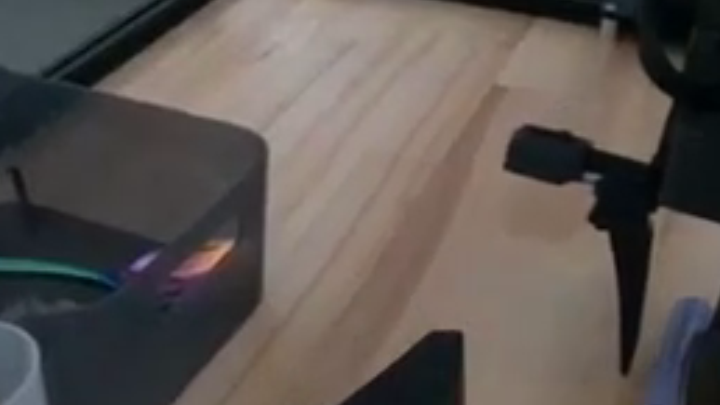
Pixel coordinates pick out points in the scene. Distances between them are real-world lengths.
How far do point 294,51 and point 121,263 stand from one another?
9.70 inches

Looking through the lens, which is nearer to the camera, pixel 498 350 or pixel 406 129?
pixel 498 350

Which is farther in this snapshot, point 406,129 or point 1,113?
point 406,129

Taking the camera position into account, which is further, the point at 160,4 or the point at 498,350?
the point at 160,4

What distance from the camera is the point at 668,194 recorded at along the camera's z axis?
321mm

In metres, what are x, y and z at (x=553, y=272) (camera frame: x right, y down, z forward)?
(0.102, 0.036, 0.463)

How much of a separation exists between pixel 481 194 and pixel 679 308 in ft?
0.452

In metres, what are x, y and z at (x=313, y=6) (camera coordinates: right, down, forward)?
(-0.033, -0.153, 0.731)

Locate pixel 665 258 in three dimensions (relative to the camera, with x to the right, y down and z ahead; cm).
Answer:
(16.4, 3.0, 46.8)

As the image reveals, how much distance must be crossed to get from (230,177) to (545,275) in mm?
165

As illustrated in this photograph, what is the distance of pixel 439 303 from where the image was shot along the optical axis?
44.9cm

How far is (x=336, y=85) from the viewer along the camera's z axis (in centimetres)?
63.0

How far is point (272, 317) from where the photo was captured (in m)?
0.450

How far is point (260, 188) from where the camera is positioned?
1.383 ft

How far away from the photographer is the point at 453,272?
1.531ft

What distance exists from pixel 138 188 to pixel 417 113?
0.194 metres

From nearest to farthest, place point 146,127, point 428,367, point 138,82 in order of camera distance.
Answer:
point 428,367 → point 146,127 → point 138,82

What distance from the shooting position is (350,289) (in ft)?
1.513

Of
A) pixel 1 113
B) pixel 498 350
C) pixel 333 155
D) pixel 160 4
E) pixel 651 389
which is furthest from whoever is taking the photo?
pixel 160 4

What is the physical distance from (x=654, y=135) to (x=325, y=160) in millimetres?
209

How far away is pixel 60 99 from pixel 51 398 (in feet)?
0.555

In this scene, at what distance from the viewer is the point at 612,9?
2.196 feet

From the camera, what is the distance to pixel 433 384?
0.088 m
